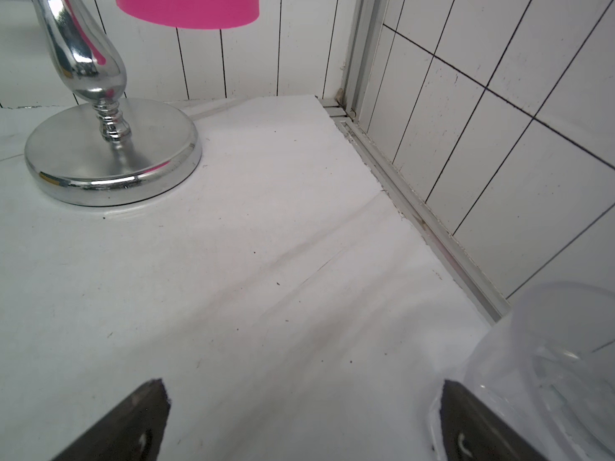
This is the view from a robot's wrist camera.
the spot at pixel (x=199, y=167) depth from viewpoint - 29 cm.
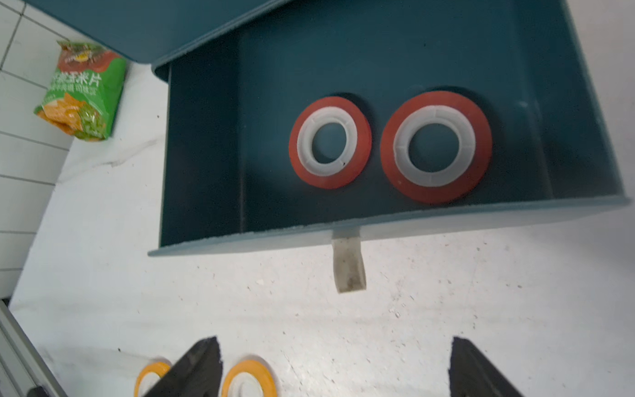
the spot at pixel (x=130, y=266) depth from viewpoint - 39 cm.
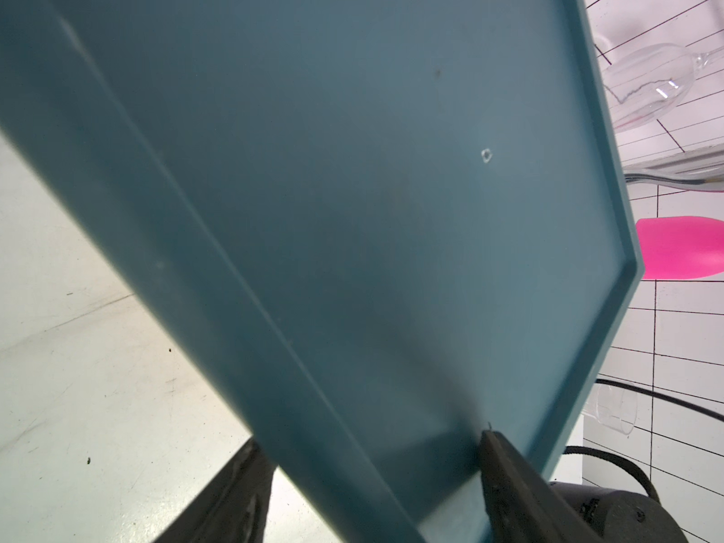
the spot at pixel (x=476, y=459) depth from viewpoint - 10 cm.
